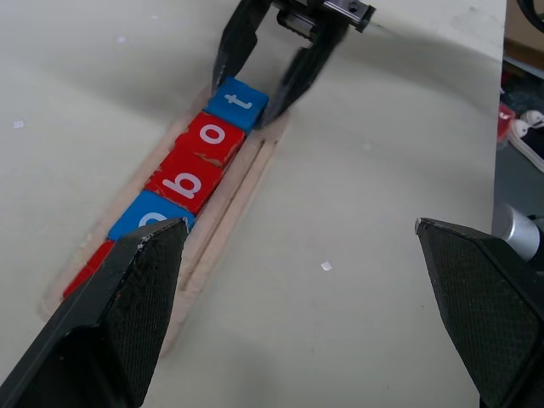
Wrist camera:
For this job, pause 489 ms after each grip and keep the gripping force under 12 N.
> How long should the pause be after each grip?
The pause after each grip should be 489 ms.
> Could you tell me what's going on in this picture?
A row of red and blue lettered blocks sits in a grooved wooden holder on a pale table. A dark gripper at the top has its fingers around the block at the end of the row, while the fingers of the camera's own gripper show at the bottom and right. Part of the floor and some clutter can be seen past the table's edge.
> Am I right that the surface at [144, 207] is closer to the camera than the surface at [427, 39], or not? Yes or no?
yes
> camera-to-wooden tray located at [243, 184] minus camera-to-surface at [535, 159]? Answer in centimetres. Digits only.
-97.4
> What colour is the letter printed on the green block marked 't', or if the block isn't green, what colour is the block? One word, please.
Blue
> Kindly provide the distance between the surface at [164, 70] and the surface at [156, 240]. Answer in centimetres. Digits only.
18.1
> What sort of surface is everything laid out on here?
Everything is laid out on a plain, pale off-white tabletop.
